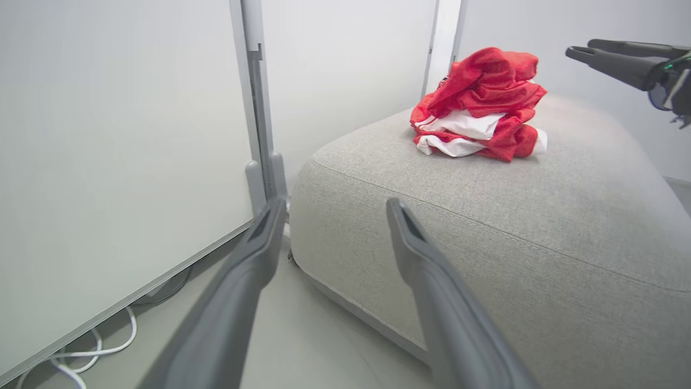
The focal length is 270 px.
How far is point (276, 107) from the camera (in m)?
0.687
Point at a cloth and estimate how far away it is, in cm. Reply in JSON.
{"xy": [476, 111], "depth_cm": 37.0}
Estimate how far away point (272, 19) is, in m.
0.595
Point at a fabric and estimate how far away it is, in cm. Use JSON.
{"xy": [572, 262], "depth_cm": 25.6}
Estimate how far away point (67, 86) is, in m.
0.353
